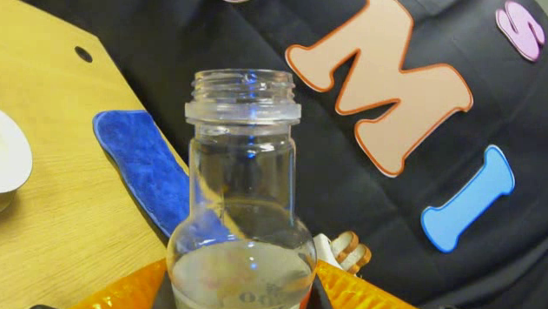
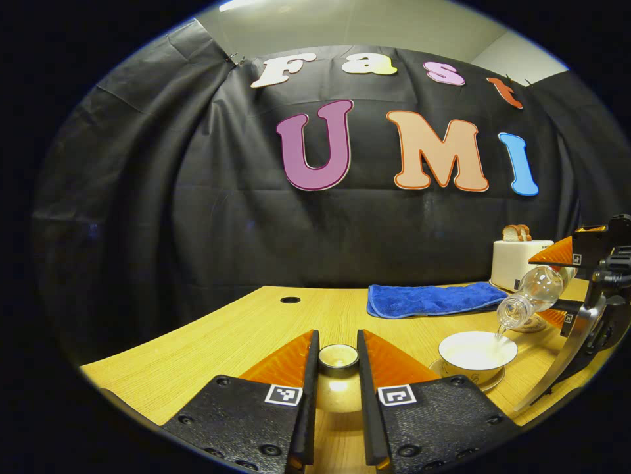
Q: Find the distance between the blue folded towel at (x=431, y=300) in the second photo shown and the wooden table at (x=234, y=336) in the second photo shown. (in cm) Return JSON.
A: {"result_cm": 38.6}
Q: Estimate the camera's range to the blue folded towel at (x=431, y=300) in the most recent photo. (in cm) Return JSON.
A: {"result_cm": 37.6}
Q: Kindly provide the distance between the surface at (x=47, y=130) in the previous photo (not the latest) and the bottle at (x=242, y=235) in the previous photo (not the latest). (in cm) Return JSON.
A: {"result_cm": 38.0}
